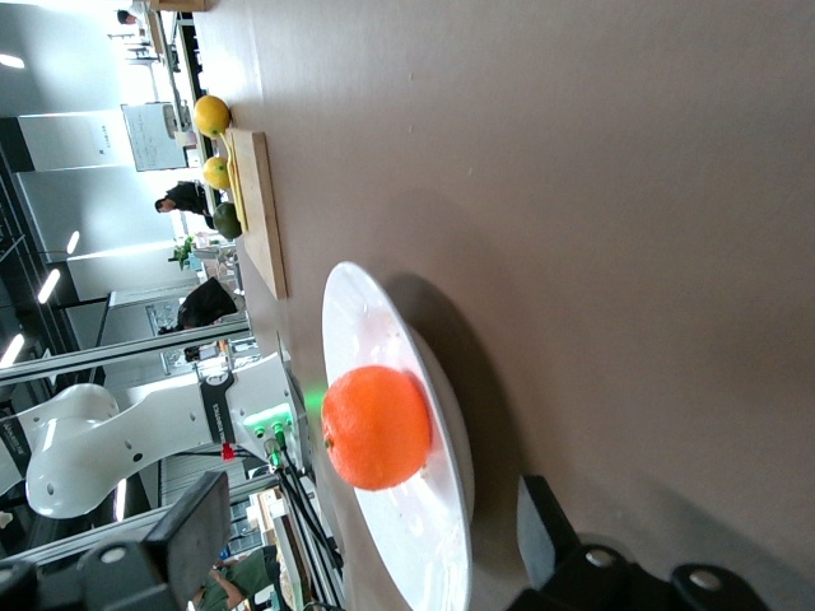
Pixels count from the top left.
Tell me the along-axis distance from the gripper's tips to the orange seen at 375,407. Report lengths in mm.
117
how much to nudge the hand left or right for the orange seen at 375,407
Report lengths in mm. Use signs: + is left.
+8
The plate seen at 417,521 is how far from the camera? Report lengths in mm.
325
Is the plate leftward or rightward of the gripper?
right
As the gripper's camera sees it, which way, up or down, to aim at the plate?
down
